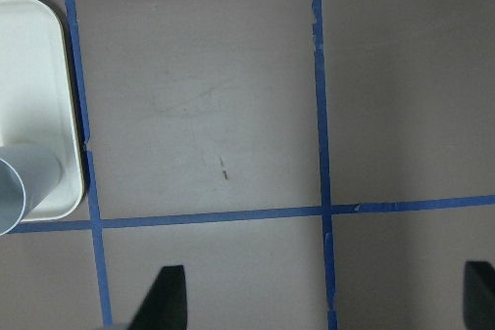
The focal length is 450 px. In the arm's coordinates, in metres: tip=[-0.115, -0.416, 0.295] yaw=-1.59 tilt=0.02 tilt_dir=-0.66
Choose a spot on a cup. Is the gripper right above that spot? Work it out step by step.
Cup: at (2, 196)
Going straight down, the gripper lands at: (297, 137)
Error right in the image ≈ -0.290 m
Error up in the image ≈ -0.048 m
Image right, in the arm's axes = (cos(yaw), sin(yaw)) = (cos(-1.59), sin(-1.59)) = (-0.019, -1.000)
Image up, in the arm's axes = (-sin(yaw), cos(yaw)) = (1.000, -0.019)
Move = error right × image right + error up × image up = -0.290 × (-0.019, -1.000) + (-0.048) × (1.000, -0.019) = (-0.042, 0.291) m
Goal = tip + move = (-0.115, -0.416) + (-0.042, 0.291) = (-0.157, -0.125) m
Length of the move = √((-0.042)² + 0.291²) = 0.294 m
Lined up (within 0.02 m)? 0.294 ≥ 0.02, so no
